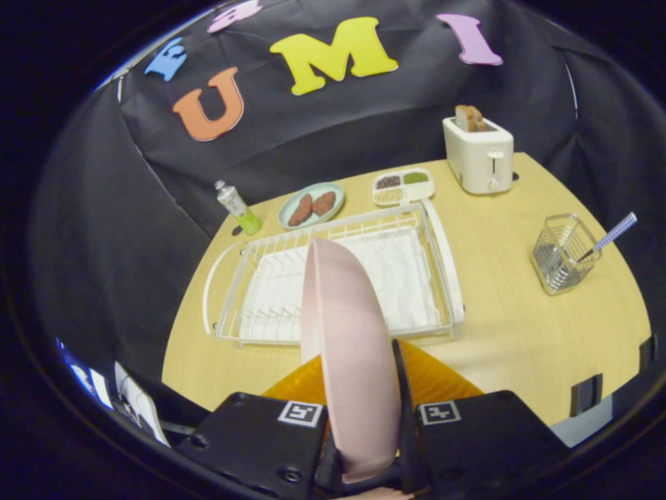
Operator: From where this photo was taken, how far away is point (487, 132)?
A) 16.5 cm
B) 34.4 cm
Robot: B
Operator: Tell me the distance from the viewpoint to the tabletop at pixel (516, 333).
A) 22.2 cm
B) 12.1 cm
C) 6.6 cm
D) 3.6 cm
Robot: A
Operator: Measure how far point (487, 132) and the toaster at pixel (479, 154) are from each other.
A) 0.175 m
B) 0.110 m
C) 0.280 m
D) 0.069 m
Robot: D
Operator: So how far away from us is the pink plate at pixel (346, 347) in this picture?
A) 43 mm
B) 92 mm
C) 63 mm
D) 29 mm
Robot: B
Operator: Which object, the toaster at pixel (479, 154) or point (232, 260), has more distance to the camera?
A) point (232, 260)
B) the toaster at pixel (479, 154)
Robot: A
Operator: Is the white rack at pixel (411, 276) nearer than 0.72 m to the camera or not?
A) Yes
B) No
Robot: A
